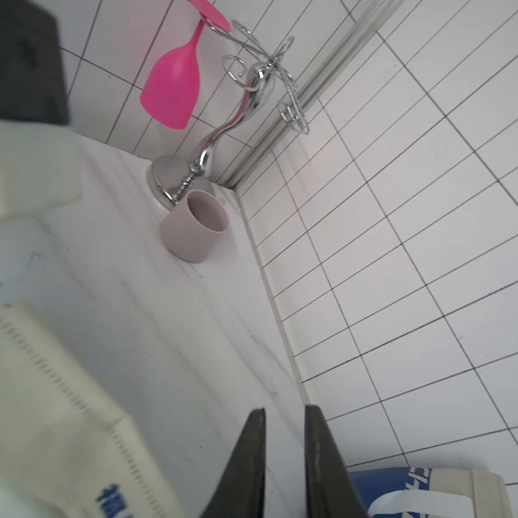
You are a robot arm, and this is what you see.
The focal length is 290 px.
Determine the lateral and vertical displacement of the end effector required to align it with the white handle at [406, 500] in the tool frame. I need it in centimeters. Right by 15.8 centimeters, then down by 34.3 centimeters
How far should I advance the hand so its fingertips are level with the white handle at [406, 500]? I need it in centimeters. 14.4 centimeters
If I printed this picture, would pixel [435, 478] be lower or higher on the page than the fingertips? Lower
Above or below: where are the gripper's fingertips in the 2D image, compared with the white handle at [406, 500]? Above
